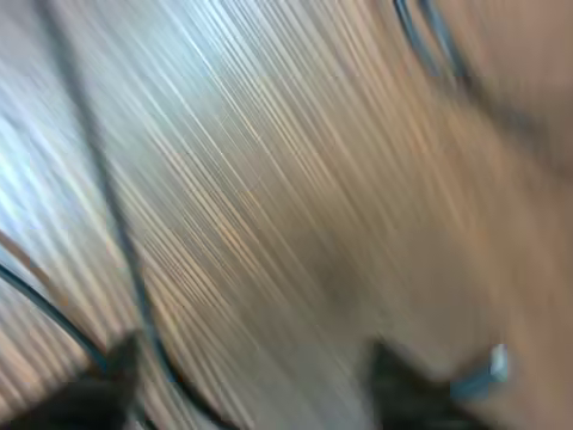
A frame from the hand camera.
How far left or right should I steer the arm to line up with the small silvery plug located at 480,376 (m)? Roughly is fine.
right: 0.11
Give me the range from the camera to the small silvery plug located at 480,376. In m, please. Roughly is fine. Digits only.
0.18
